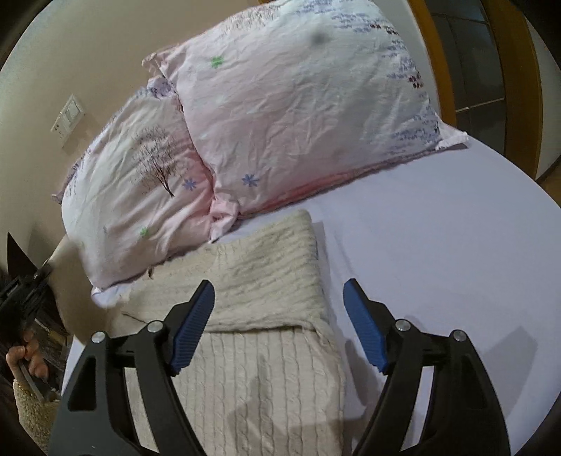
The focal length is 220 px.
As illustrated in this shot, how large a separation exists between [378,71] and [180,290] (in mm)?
462

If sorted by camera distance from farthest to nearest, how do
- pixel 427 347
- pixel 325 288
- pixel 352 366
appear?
pixel 325 288 > pixel 352 366 > pixel 427 347

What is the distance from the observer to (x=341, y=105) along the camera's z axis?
26.4 centimetres

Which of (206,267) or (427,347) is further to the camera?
(206,267)

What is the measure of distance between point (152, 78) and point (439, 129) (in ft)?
2.080

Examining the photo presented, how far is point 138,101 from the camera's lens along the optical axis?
12.80 inches

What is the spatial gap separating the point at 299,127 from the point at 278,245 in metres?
0.175

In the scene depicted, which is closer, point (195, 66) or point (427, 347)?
point (427, 347)

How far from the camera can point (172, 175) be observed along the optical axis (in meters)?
0.357

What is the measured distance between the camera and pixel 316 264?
0.738ft

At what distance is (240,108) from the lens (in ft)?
0.939

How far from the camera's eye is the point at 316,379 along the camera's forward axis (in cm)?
15.4

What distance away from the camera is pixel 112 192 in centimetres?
34.7

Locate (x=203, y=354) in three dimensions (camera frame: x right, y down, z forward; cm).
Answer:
(-8.6, 14.0, 20.5)

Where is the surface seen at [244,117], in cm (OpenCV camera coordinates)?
(-5.4, -17.2, 29.2)

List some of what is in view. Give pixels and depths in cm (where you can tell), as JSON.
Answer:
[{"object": "lavender bed sheet", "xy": [438, 253], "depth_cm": 19.3}, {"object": "cream cable-knit sweater", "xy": [266, 315]}]

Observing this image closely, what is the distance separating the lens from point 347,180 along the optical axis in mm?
344

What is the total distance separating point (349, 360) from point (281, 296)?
0.093 meters
